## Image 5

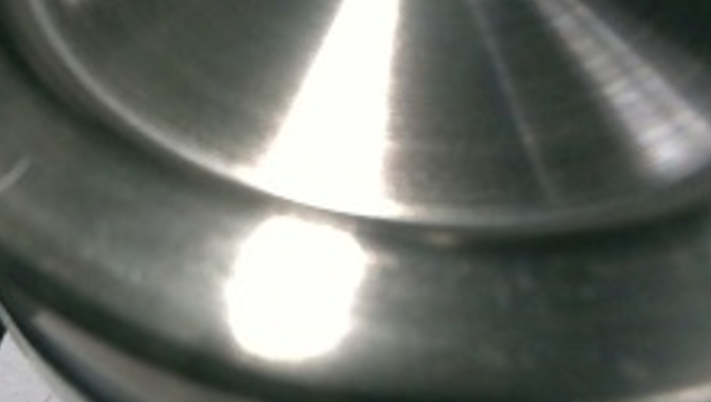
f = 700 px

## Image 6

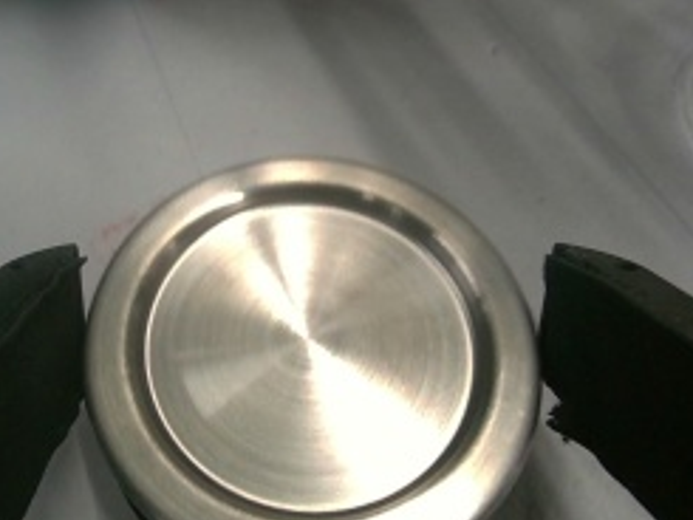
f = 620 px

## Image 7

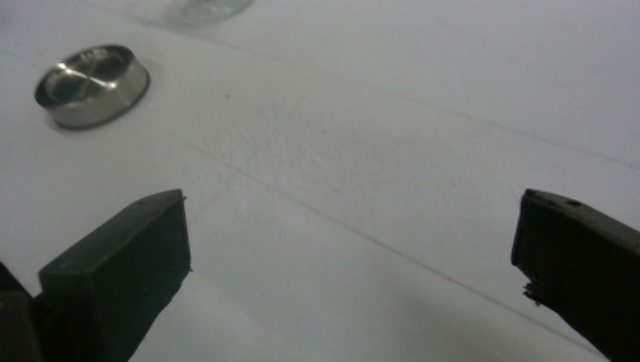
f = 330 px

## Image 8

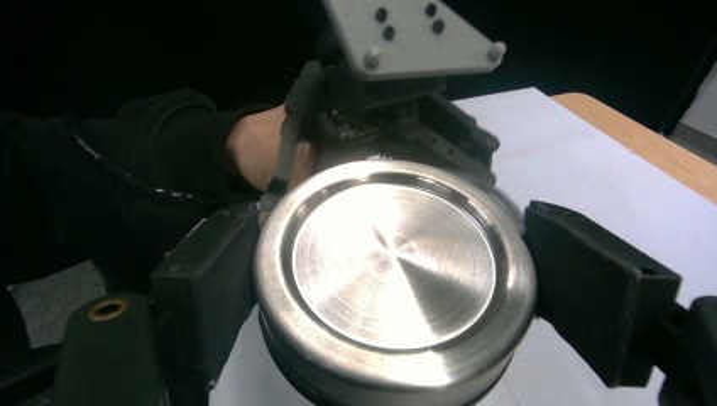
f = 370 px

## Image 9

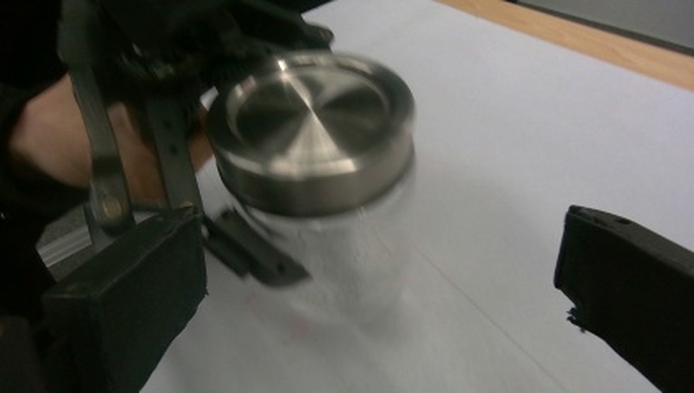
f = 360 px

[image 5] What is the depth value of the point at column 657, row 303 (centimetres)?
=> Estimated at 6.0 centimetres.
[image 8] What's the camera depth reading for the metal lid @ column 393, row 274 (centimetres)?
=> 8.2 centimetres.
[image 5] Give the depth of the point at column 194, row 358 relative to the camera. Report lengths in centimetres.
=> Close to 5.5 centimetres.
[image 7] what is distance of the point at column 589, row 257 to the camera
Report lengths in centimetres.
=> I'd say 6.8 centimetres.
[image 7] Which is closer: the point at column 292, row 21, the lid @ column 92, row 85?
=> That's the lid @ column 92, row 85.
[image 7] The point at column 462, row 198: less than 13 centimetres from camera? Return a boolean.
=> False
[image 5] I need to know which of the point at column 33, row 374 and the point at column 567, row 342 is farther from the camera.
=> The point at column 33, row 374.
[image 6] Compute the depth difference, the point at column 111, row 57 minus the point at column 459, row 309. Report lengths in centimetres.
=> The gap is 6.0 centimetres.
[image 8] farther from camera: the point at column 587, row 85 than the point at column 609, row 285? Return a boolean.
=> True
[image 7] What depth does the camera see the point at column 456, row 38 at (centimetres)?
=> Looks like 23.4 centimetres.
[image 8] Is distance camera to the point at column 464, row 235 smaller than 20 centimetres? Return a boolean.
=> True
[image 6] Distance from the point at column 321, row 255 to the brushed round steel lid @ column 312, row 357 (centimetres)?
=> About 1.7 centimetres apart.
